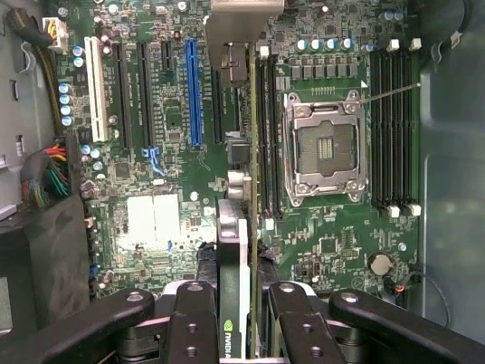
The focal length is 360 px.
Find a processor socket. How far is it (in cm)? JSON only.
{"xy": [323, 133], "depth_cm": 32.0}
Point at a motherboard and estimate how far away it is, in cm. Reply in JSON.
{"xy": [152, 117], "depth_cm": 30.9}
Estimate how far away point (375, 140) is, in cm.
32.2
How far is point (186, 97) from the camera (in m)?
0.311
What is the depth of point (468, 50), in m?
0.269
